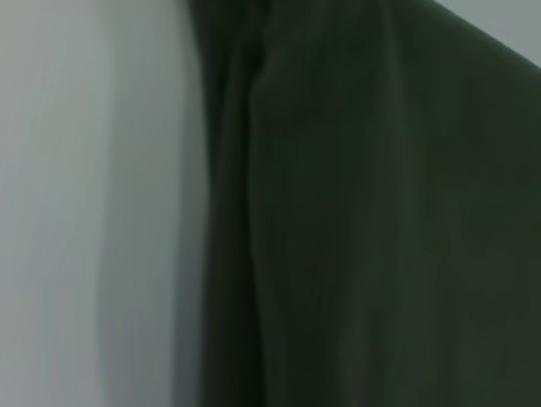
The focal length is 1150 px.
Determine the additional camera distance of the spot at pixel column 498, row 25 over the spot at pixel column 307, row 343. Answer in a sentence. Depth difference is 15.7 centimetres.
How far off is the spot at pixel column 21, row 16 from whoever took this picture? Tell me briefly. Estimated at 25.5 centimetres.
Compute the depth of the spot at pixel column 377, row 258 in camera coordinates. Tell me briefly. 27.2 centimetres.
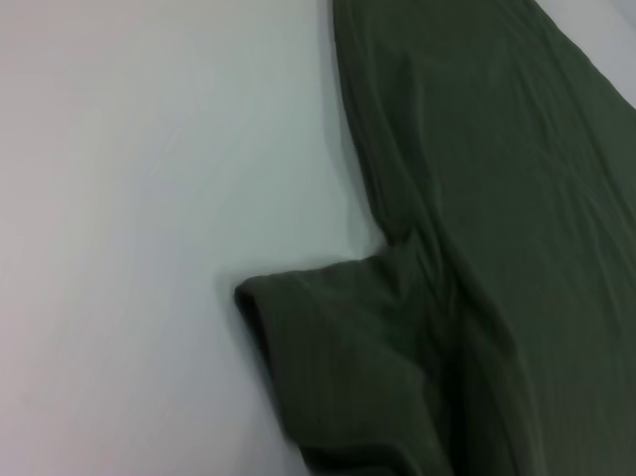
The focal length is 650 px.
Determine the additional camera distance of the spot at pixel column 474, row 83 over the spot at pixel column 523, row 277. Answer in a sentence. Depth difference is 8.0 centimetres.
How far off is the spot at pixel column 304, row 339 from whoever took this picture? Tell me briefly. Estimated at 22.1 centimetres.
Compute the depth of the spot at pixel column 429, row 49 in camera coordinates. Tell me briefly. 40.5 centimetres.
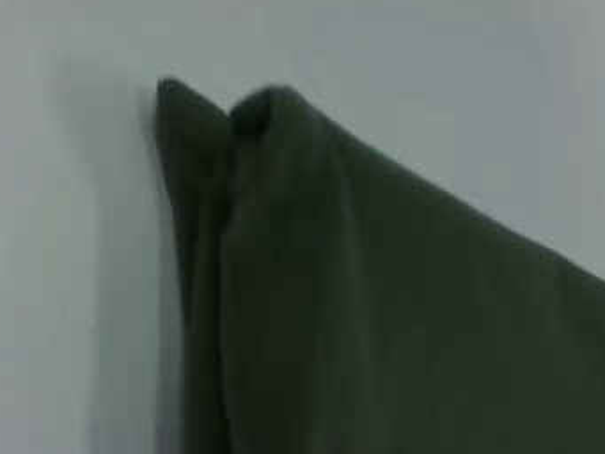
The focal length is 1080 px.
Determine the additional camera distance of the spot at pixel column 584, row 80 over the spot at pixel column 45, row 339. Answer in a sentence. Depth difference is 35.8 centimetres.
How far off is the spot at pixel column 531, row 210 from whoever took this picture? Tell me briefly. Estimated at 44.9 centimetres.
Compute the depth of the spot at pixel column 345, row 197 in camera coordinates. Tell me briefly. 34.8 centimetres.
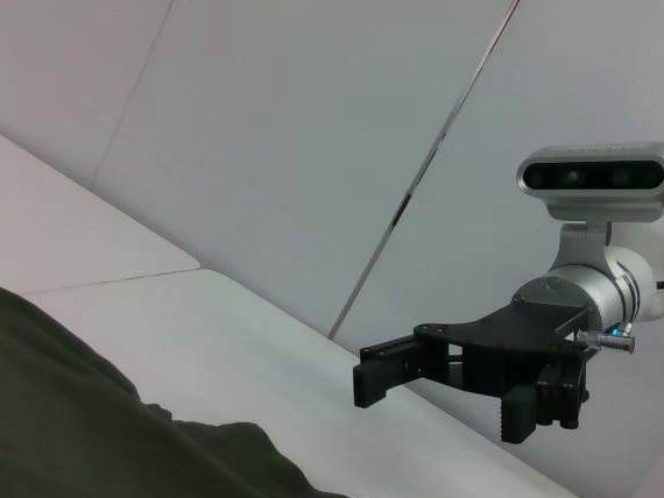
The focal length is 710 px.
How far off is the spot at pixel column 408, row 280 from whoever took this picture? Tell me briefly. Estimated at 77.4 centimetres.
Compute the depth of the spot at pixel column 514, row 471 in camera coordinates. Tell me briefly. 70.9 centimetres.
